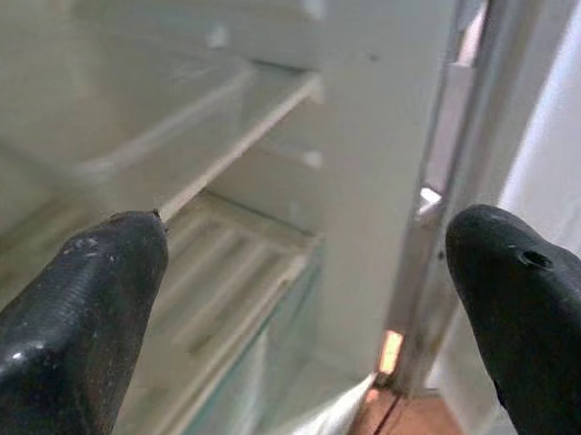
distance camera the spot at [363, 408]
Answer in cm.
61.4cm from the camera.
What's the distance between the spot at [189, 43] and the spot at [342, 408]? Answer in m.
Somewhere around 0.463m.
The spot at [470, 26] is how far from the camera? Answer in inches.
The camera is 9.9in from the spot at [470, 26].
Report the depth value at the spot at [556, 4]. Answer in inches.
Estimated at 8.9in.
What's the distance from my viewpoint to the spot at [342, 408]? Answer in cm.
About 56.7cm from the camera.
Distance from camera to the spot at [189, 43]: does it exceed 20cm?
Yes.
